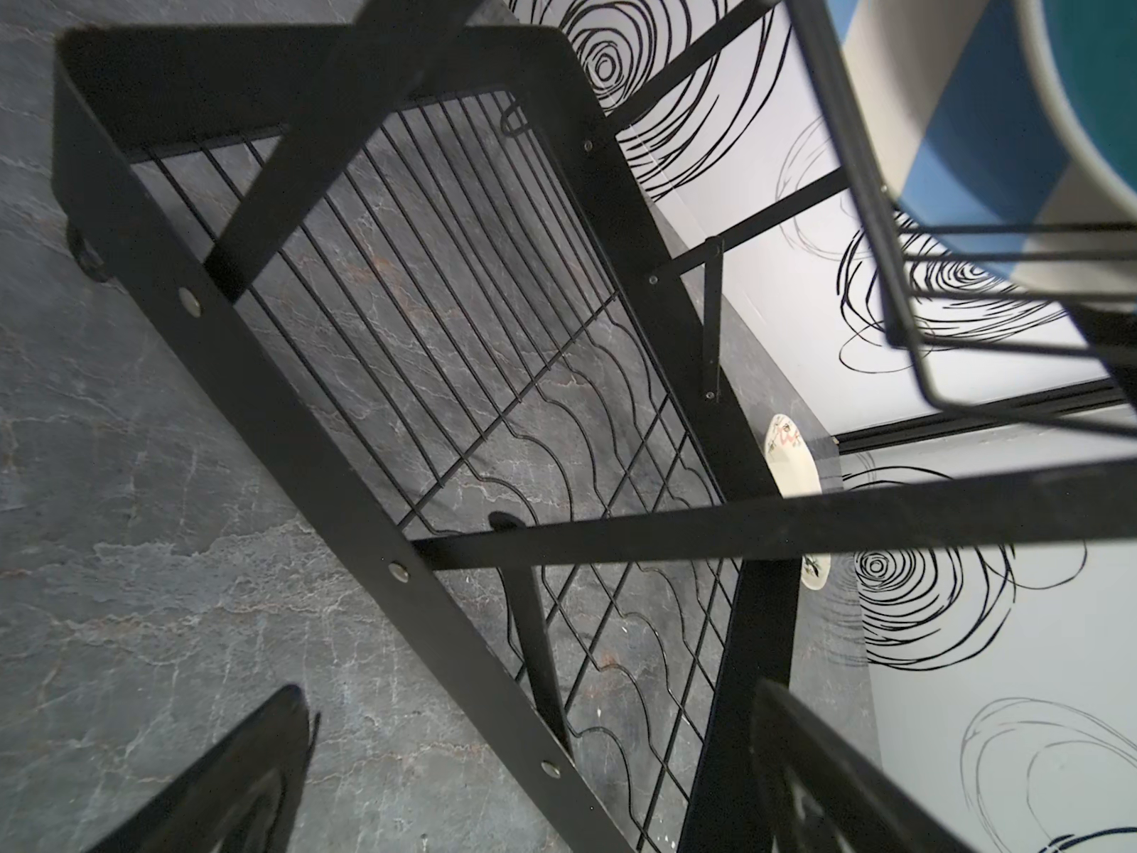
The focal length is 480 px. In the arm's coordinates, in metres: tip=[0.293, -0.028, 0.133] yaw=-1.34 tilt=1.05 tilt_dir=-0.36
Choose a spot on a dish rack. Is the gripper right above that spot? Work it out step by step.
Dish rack: pixel (432, 321)
Where the gripper would land: (292, 666)
Offset right in the image ≈ 0.045 m
Offset up in the image ≈ 0.155 m
Image right, in the arm's axes = (cos(yaw), sin(yaw)) = (cos(-1.34), sin(-1.34)) = (0.229, -0.973)
Image up, in the arm's axes = (-sin(yaw), cos(yaw)) = (0.973, 0.229)
Move = offset right * image right + offset up * image up = 0.045 * (0.229, -0.973) + 0.155 * (0.973, 0.229) = (0.161, -0.008) m
Target = tip + move = (0.293, -0.028) + (0.161, -0.008) = (0.454, -0.036) m
Length of the move = sqrt(0.161^2 + (-0.008)^2) = 0.161 m
Lined up (within 0.02 m)? 0.161 >= 0.02, so no
